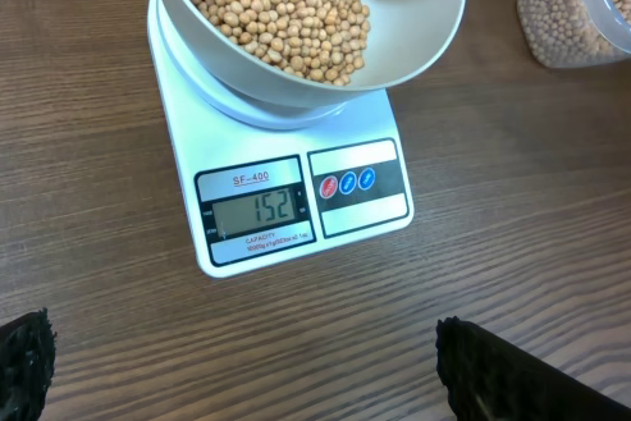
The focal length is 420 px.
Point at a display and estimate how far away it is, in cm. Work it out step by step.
Pixel: (247, 214)
Endpoints: (216, 221), (293, 202)
Apparent span = √((293 - 216)² + (221 - 202)²) = 79 px
True span ≈ 4.9 cm
Depth = focal length × true span / apparent span = 420 × 4.9 / 79 = 26.1 cm
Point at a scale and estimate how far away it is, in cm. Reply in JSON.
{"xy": [296, 186], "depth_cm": 25.7}
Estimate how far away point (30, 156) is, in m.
0.235
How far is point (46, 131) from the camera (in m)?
0.240
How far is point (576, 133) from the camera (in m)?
0.370
